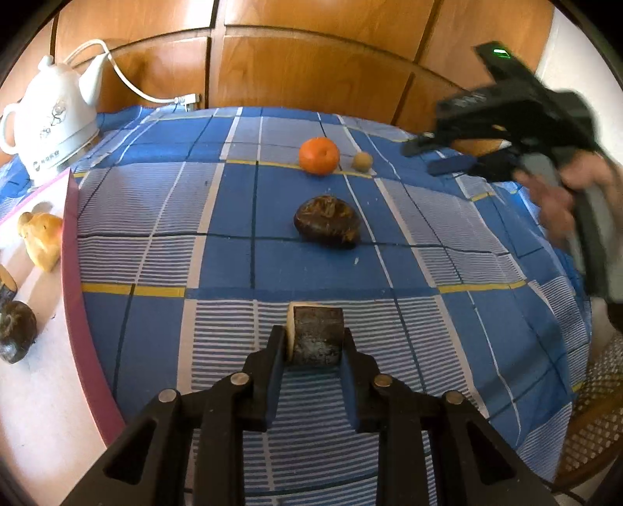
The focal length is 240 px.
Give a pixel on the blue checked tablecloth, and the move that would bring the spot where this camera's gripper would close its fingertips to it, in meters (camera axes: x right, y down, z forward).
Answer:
(218, 265), offset (-0.058, -0.039, 0.015)

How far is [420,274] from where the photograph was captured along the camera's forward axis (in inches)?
7.04

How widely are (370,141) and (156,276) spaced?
0.352 metres

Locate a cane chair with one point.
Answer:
(600,428)

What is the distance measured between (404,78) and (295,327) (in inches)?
20.63

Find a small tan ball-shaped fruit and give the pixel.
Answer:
(362, 160)

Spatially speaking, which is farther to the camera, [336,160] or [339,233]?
[336,160]

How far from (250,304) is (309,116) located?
35.0 cm

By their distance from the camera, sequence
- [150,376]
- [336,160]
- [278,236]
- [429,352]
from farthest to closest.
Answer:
[336,160] > [278,236] > [429,352] > [150,376]

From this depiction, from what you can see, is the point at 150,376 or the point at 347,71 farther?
the point at 347,71

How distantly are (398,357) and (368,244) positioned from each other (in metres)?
0.093

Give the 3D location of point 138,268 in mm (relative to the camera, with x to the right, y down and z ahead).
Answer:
(-113, -2, 129)

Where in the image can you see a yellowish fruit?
(43, 238)

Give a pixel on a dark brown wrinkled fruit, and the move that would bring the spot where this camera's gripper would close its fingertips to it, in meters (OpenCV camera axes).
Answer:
(328, 221), offset (0.013, -0.069, 0.030)

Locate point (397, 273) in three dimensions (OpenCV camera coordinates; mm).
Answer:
(67, 2, 174)

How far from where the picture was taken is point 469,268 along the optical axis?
0.654ft

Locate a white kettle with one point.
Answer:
(55, 117)

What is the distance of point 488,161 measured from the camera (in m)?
0.164

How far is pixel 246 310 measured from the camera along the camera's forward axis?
0.430 feet

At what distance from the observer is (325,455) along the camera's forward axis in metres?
0.089

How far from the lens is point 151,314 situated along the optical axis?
0.374 feet

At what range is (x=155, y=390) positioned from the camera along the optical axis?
90 millimetres

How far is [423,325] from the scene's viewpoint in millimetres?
149
